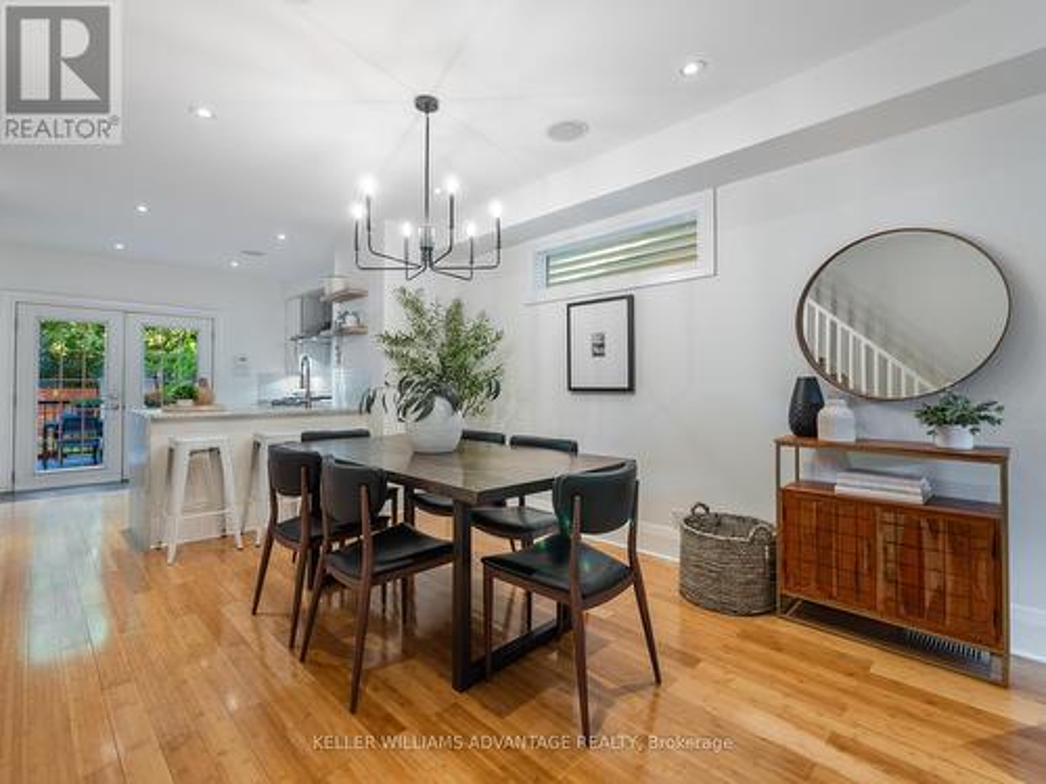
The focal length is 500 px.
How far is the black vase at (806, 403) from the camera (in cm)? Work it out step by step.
Opposite edges: (810, 375), (800, 436)
Real span ≈ 32.7 cm
Span in the image = √((810 − 800)² + (436 − 375)²) = 62 px
Distance from the camera = focal length × real span / span in the image = 500 × 32.7 / 62 = 263.7 cm
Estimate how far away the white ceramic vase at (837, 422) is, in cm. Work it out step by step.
Opposite edges: (837, 396), (837, 442)
Real span ≈ 23.1 cm
Span in the image = 442 − 396 = 46 px
Distance from the camera = focal length × real span / span in the image = 500 × 23.1 / 46 = 251.1 cm
